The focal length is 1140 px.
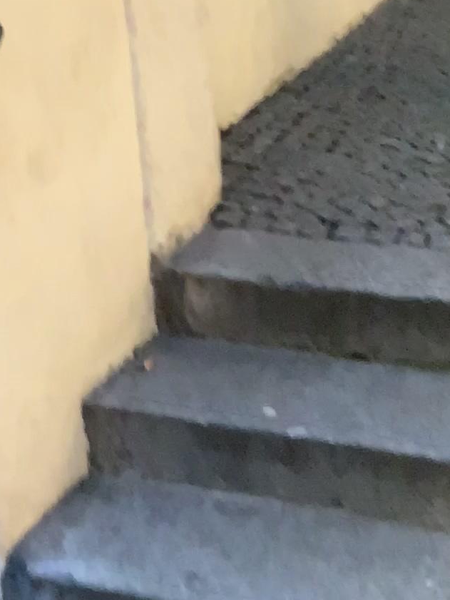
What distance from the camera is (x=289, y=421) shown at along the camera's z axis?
6.39 feet

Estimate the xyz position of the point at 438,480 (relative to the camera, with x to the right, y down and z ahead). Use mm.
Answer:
(356, 299, 1867)

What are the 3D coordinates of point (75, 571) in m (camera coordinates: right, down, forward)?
(-0.24, 0.44, 1.83)

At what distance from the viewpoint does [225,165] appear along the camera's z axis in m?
2.76

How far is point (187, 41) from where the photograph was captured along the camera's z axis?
7.60 ft

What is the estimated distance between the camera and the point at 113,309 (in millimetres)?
2149

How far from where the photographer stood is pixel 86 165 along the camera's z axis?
6.71 feet

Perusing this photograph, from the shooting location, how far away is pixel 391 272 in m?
2.15

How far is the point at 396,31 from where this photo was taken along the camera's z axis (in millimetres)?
3904

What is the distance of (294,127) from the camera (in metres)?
2.95

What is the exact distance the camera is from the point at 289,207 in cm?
250

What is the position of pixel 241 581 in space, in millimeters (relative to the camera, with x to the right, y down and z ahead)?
(25, 443, 1772)
